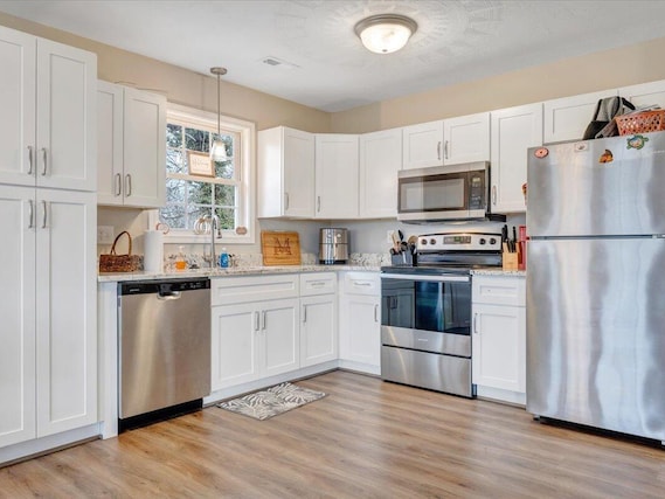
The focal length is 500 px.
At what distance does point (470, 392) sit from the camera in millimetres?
3532

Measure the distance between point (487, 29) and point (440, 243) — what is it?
169cm

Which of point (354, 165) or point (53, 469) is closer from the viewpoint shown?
point (53, 469)

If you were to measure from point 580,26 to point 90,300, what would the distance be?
11.3 feet

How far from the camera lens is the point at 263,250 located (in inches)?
177

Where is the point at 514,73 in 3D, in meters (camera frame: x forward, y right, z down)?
(4.02, 1.48, -1.43)

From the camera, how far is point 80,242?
8.84 feet

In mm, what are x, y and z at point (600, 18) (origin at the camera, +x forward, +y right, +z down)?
(3080, 1663, -1437)

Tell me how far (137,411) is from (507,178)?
2999 mm

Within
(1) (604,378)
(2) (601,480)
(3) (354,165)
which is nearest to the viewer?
(2) (601,480)

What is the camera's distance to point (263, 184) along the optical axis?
445cm

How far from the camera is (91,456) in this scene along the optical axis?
258cm

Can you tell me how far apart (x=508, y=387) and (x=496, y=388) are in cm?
11

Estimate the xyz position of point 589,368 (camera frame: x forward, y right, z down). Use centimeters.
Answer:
(286, 148, 69)

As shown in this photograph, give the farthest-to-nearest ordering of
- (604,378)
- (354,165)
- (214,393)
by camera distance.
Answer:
1. (354,165)
2. (214,393)
3. (604,378)

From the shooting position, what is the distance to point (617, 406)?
2768 mm

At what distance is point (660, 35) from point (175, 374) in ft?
12.8

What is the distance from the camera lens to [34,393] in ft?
8.28

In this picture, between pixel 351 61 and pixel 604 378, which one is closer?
pixel 604 378

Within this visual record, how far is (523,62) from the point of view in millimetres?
3846

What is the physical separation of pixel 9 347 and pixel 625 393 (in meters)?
3.24

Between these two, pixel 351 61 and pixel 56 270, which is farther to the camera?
pixel 351 61

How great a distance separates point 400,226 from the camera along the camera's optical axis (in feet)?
15.2
